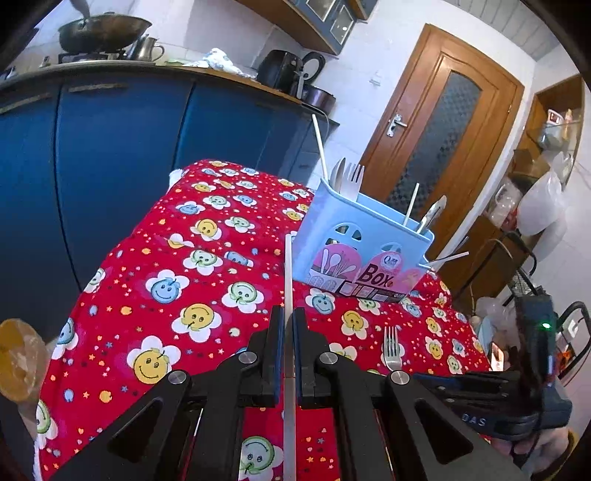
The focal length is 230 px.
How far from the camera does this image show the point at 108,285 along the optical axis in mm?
151

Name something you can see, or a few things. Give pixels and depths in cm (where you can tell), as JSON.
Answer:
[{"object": "light blue utensil box", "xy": [364, 241], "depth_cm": 23.1}, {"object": "white chopstick", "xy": [288, 274]}, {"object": "wooden door", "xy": [443, 141], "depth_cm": 113.5}, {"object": "red smiley-flower cloth", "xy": [177, 259], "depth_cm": 21.3}]

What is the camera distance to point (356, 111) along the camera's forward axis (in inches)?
52.92

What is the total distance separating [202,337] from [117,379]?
78 mm

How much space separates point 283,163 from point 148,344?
1223mm

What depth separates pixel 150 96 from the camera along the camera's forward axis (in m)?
0.382

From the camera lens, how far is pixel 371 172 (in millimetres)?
1454

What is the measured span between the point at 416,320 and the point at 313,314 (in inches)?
6.74

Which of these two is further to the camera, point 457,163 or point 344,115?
point 344,115

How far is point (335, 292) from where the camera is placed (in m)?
0.270

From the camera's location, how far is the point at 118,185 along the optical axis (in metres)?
0.466

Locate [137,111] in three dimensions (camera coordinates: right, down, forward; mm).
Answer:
(-373, -347, 382)

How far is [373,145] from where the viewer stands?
4.502 ft

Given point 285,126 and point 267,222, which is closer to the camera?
point 267,222

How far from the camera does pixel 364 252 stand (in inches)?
9.34

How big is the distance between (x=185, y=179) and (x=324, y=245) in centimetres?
26.3

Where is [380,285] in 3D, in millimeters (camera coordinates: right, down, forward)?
(114, 40, 273)

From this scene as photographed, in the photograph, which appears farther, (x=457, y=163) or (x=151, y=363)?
(x=457, y=163)
